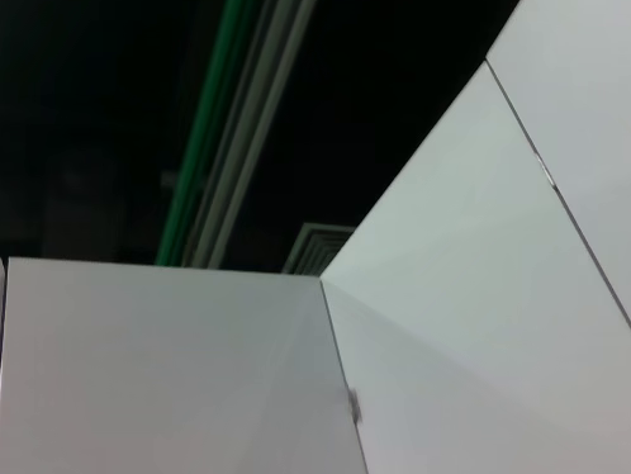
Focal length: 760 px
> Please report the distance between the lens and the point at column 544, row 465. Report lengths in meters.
Seen from the camera, the point at column 544, row 465 lies at a depth of 0.664 m.
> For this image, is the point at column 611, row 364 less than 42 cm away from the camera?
no
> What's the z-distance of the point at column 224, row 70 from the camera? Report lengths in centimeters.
The point at column 224, row 70 is at a depth of 242.1 cm.
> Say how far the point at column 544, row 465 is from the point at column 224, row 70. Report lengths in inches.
The point at column 544, row 465 and the point at column 224, row 70 sit about 77.2 in from each other.
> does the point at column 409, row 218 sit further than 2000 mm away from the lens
no
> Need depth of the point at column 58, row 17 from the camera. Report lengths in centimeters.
From the viewpoint of this photo, the point at column 58, row 17 is 256.2 cm away.
